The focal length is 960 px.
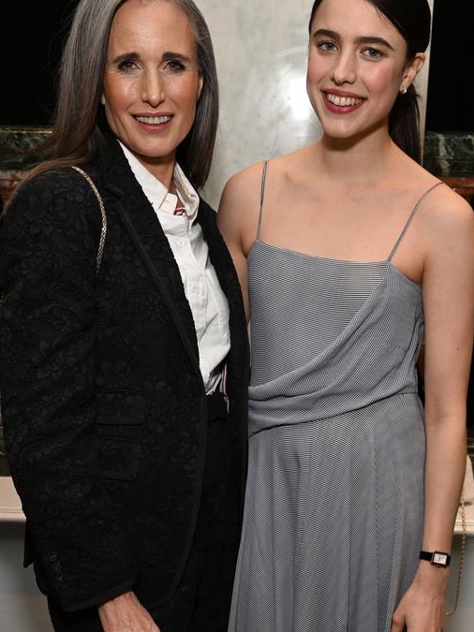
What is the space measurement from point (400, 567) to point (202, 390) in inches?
24.4

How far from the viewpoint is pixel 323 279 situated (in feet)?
6.75

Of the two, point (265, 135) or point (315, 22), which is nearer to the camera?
point (315, 22)

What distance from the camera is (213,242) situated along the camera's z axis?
2080mm

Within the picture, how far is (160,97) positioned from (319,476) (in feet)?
2.82

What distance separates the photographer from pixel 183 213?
2.07 m

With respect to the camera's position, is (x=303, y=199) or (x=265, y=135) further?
(x=265, y=135)

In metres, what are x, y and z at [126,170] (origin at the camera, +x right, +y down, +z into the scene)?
(-0.22, -0.28, 1.88)

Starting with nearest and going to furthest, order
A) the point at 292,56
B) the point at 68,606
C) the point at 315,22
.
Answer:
the point at 68,606, the point at 315,22, the point at 292,56

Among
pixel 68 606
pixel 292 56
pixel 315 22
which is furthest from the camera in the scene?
pixel 292 56

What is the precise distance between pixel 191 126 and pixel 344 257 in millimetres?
451

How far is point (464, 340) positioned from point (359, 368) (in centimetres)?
23

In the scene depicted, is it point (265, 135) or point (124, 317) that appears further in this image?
point (265, 135)

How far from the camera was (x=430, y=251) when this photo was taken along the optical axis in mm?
2000

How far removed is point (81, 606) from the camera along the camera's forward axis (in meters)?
1.75

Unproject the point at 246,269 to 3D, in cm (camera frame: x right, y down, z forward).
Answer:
(2, -11, 228)

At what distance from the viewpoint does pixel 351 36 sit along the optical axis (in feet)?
6.47

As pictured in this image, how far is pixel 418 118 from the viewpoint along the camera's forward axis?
2.24m

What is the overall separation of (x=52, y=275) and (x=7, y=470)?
1.69 metres

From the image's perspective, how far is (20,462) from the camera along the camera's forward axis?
5.54 feet

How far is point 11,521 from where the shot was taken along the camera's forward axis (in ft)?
9.50

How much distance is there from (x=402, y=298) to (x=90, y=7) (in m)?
0.86

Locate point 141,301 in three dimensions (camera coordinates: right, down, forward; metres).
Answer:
(-0.18, -0.03, 1.79)
